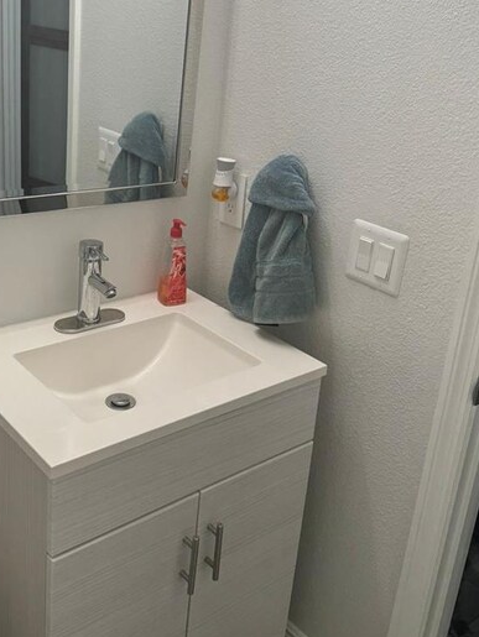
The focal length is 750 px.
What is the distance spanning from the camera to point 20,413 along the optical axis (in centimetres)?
122

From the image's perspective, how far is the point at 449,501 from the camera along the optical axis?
1466mm

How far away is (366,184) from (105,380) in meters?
0.66

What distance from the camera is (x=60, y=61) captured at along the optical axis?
138 cm

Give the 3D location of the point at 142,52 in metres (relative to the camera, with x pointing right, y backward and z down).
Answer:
(-0.20, -1.50, -0.55)

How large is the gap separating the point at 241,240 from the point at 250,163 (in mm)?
206

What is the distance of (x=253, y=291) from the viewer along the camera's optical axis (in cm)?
159

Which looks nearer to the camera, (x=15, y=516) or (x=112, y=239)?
(x=15, y=516)

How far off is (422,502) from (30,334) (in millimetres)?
827

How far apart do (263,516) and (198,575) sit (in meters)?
0.17

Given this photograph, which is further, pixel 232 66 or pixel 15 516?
pixel 232 66

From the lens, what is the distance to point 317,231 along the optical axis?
155 centimetres

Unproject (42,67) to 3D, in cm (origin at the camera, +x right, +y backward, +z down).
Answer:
(-37, -136, -47)

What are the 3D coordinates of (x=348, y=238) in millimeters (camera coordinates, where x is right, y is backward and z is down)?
(213, -1497, -160)

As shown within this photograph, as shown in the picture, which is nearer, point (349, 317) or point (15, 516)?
point (15, 516)

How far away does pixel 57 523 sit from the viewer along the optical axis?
1171mm

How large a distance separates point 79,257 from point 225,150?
431 millimetres

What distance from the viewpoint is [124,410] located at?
1.43 meters

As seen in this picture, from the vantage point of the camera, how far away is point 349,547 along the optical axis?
5.53ft

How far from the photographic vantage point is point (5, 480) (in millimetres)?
1279

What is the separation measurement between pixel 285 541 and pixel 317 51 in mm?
1002
